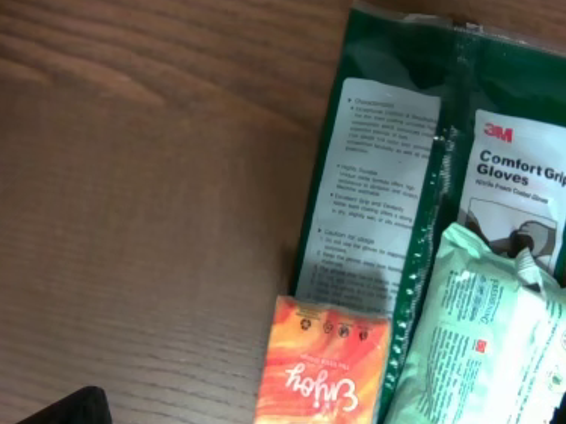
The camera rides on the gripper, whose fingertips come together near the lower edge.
(1) I want to know the distance between the gripper fingertips and the orange tissue packet @ (319, 391).
Solution: about 112 mm
(2) Sideways move to line up with the pale green wipes packet @ (503, 325), please.
Solution: right by 77 mm
(3) how far till the fingertips are even with the pale green wipes packet @ (503, 325)
Solution: about 107 mm
